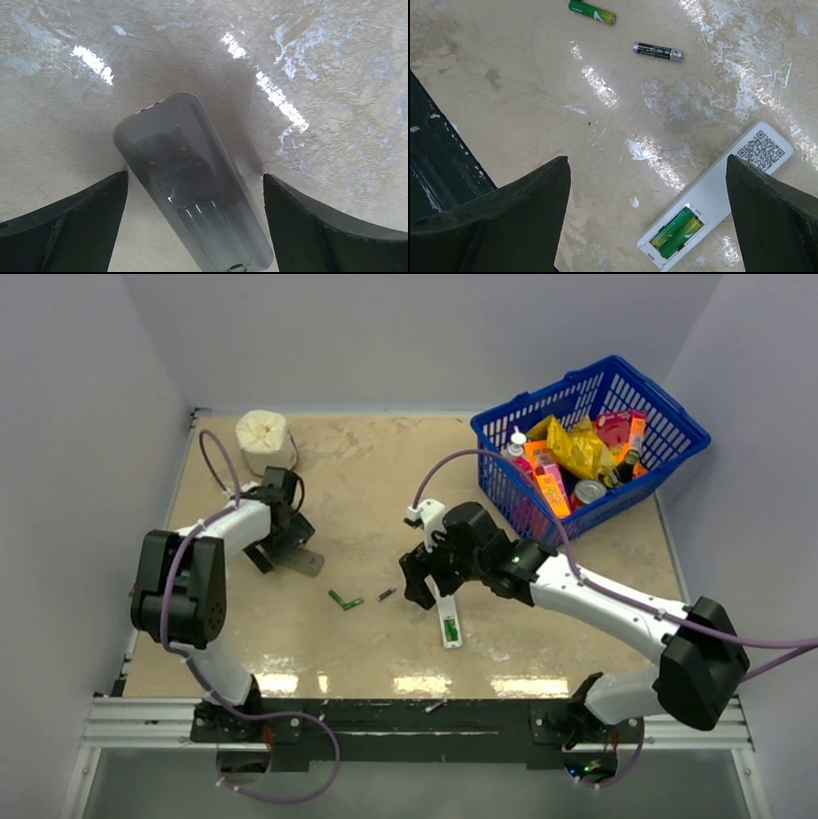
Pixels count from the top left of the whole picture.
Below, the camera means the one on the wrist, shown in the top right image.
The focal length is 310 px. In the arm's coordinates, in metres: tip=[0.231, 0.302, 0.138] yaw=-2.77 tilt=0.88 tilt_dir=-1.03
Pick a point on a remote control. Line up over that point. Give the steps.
Remote control: pixel (711, 200)
Spot straight below the gripper: (678, 143)
Offset right in the image ≈ 0.029 m
Offset up in the image ≈ -0.044 m
Image right, in the arm's axes = (cos(yaw), sin(yaw)) = (cos(-2.77), sin(-2.77)) = (-0.932, -0.363)
Image up, in the arm's axes = (-sin(yaw), cos(yaw)) = (0.363, -0.932)
Move = offset right × image right + offset up × image up = 0.029 × (-0.932, -0.363) + (-0.044) × (0.363, -0.932) = (-0.043, 0.030) m
Target = tip + move = (0.231, 0.302) + (-0.043, 0.030) = (0.188, 0.332) m
Length of the move = √((-0.043)² + 0.030²) = 0.052 m
Lined up before moving (within 0.02 m)? 0.052 ≥ 0.02, so no
